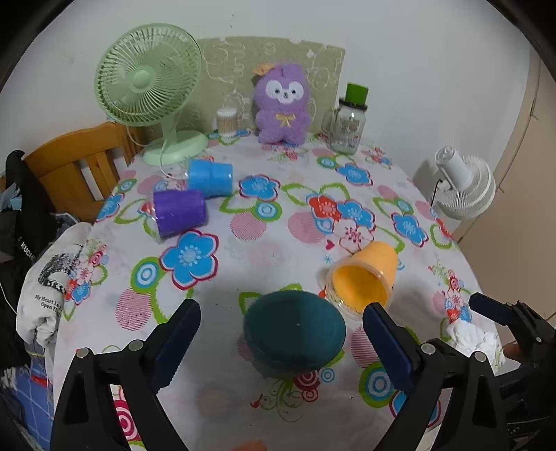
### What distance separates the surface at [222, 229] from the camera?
30.4 cm

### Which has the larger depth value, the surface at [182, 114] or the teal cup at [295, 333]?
the surface at [182, 114]

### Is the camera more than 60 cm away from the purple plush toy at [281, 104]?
no

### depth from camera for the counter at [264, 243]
29.4 cm

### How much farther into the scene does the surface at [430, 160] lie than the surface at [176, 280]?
46.0 cm

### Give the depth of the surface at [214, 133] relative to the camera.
53.0 cm

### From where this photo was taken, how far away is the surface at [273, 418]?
15.6 cm

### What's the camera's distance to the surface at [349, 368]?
19.3 cm

